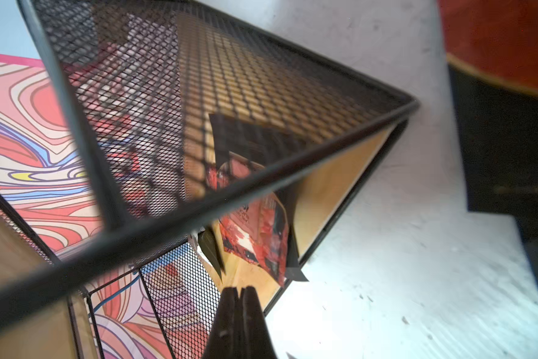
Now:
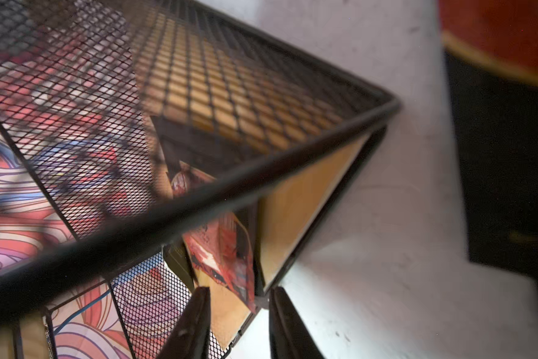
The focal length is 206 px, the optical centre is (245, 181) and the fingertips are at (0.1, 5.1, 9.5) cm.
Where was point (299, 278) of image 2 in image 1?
[328, 250]
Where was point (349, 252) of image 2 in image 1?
[374, 221]
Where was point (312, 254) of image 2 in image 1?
[341, 226]
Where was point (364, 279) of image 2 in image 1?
[386, 243]
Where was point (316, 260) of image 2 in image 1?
[345, 231]
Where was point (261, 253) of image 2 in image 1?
[295, 228]
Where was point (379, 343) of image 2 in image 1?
[398, 297]
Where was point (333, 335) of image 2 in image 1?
[357, 298]
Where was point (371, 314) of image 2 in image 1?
[392, 273]
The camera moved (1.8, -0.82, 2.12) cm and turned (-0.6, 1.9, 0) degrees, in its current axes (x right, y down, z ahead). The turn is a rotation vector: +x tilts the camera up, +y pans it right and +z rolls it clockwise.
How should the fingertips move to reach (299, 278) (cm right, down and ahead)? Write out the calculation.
Same point in image 1: (328, 250)
Lens distortion: small
Corrected for the turn = (328, 250) rotated by (0.6, -1.9, 0) degrees = (320, 247)
Parallax in y = 247 − 278 = -31 px
Pixels from centre = 247 − 181 = 66 px
Depth = (focal length × move down − pixels from centre × move ahead) ÷ parallax = (206 × (-0.82) − 66 × 2.12) ÷ (-31) = (-168.92 − 139.92) ÷ (-31) = -308.84 ÷ (-31) = 10.0 cm
Right of the camera ≈ 2.6 cm
Down from the camera ≈ 4.4 cm
From the fingertips = (right, down, depth) − fingertips = (2.6, 4.4, 10.0) − (0.1, 5.1, 9.5) = (2.5, -0.7, 0.5) cm
Would the fingertips close on that exact spot? maybe
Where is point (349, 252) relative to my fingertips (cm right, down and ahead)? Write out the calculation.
Same point in image 1: (374, 221)
Lens distortion: small
Corrected for the turn = (374, 221) rotated by (0.6, -1.9, 0) degrees = (364, 218)
Parallax in y = 218 − 252 = -34 px
Pixels from centre = 218 − 181 = 37 px
Depth = (focal length × move down − pixels from centre × move ahead) ÷ parallax = (206 × (-0.82) − 37 × 2.12) ÷ (-34) = (-168.92 − 78.44) ÷ (-34) = -247.36 ÷ (-34) = 7.3 cm
Right of the camera ≈ 3.7 cm
Down from the camera ≈ 2.3 cm
From the fingertips = (right, down, depth) − fingertips = (3.7, 2.3, 7.3) − (0.1, 5.1, 9.5) = (3.6, -2.8, -2.2) cm
Would the fingertips close on that exact spot? no
